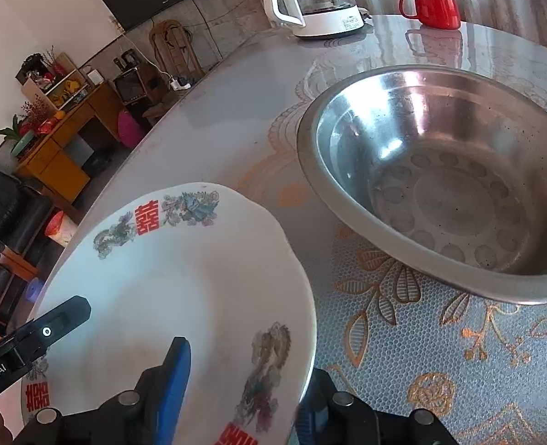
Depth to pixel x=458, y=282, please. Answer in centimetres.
7.1
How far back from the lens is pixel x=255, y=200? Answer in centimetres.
19.5
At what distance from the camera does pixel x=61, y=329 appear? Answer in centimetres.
13.1
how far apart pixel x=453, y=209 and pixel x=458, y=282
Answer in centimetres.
9.2
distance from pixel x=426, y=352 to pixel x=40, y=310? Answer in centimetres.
24.6
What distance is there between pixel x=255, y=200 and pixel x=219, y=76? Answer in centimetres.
33.2
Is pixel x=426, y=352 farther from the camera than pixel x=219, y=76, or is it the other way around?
pixel x=219, y=76
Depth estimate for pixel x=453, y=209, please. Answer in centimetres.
14.3
